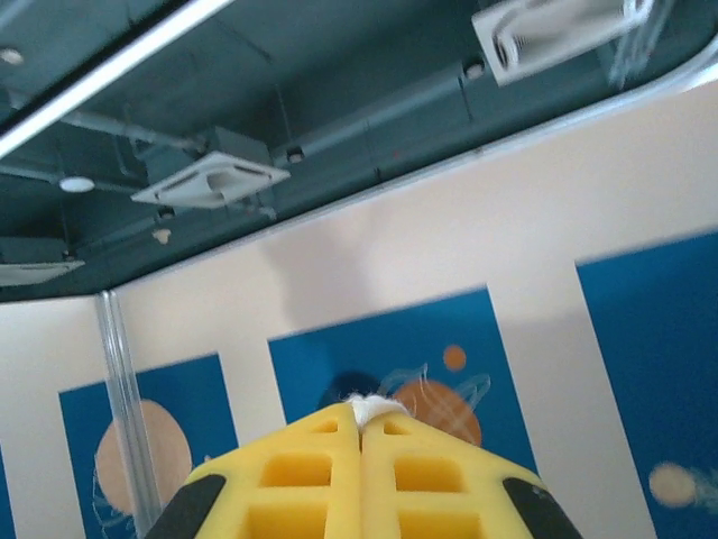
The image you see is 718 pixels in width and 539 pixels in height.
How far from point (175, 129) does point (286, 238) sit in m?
2.82

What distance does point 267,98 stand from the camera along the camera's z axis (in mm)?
3499

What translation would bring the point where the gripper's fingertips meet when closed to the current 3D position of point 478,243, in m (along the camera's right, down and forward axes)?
(0.182, -0.074, 0.572)

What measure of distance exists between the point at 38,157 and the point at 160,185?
0.82 m

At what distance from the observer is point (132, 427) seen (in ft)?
3.10

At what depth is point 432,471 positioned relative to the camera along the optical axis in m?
0.07

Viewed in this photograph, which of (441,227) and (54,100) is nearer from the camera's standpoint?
(441,227)

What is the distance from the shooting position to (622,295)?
0.59 meters

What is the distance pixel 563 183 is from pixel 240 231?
149.52 inches

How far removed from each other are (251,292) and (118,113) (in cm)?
252.3

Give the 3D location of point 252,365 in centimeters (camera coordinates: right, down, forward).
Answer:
(-19.8, 18.2, 83.8)

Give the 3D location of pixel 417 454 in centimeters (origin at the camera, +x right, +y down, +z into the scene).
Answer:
(1.0, 3.0, 7.2)

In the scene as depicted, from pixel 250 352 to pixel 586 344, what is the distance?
57.3 cm

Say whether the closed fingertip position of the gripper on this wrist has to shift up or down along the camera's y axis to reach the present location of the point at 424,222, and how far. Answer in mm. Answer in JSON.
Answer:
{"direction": "up", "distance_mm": 108}

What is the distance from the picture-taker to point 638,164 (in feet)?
1.91

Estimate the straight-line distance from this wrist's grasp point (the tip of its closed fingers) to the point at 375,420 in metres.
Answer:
0.01

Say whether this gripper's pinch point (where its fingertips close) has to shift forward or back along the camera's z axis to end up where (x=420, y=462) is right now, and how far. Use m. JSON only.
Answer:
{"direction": "back", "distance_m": 0.022}

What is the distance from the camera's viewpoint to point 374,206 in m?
0.73

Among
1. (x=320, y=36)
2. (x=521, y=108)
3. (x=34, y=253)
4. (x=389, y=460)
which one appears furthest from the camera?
(x=34, y=253)

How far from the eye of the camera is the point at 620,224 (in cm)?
58.9

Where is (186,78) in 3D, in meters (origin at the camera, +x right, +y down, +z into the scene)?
(-1.177, -1.324, 3.028)

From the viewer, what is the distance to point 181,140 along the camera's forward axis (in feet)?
9.80

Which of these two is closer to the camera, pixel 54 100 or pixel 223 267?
pixel 223 267

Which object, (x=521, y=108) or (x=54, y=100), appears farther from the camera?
(x=521, y=108)

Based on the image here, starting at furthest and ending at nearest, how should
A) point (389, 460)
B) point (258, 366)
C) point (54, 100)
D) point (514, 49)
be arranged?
point (514, 49) → point (54, 100) → point (258, 366) → point (389, 460)

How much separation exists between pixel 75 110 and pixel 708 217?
2787 mm

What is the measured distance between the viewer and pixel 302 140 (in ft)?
11.46
